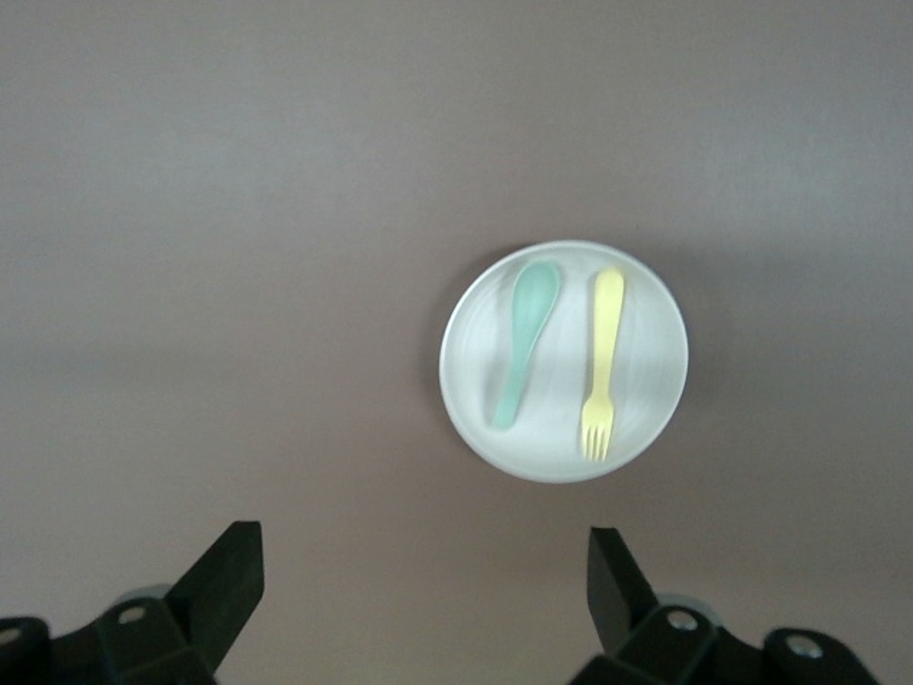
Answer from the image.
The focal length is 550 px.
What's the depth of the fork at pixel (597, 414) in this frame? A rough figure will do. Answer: Maybe 47 cm.
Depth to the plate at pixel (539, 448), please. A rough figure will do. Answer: 48 cm.
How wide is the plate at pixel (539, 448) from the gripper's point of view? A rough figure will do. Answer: About 20 cm.
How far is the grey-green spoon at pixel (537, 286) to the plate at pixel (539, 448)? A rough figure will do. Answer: Around 14 cm.
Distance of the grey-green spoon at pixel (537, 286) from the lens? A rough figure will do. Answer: Depth: 44 cm.
